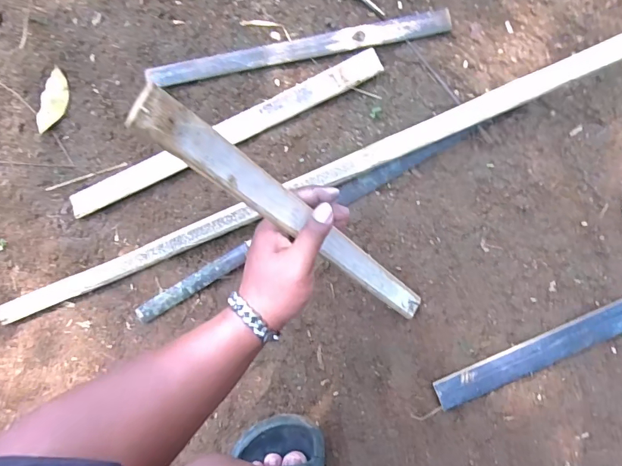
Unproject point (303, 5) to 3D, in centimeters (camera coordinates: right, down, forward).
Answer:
(-1.1, -32.3, 60.7)

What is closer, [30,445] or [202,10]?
[30,445]

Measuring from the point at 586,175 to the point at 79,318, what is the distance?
709 mm

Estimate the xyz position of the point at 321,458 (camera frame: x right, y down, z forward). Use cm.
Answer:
(1.2, 27.8, 52.7)

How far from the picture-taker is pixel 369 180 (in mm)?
557

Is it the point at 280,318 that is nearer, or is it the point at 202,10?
the point at 280,318

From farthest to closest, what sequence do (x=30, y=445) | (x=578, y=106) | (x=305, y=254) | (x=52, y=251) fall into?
(x=52, y=251) > (x=578, y=106) > (x=305, y=254) > (x=30, y=445)

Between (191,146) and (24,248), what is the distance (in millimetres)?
475

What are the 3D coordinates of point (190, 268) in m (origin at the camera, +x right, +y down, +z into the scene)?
(-0.168, 0.049, 0.596)

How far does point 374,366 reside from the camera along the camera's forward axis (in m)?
0.55

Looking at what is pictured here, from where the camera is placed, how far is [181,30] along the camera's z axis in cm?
63.3

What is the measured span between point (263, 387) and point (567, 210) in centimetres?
44.9

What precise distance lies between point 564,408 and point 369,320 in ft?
0.82

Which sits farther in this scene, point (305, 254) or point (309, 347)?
point (309, 347)

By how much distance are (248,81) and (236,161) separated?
1.051ft

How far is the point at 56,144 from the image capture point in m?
0.64

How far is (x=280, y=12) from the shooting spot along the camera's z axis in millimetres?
610

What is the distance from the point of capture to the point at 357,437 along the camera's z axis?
21.44 inches

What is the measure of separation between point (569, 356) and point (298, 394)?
33.4 cm

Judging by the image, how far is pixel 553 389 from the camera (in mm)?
515

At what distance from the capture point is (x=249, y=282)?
0.37 m

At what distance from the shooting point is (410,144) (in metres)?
0.53

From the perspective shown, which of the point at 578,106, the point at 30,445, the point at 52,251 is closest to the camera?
the point at 30,445
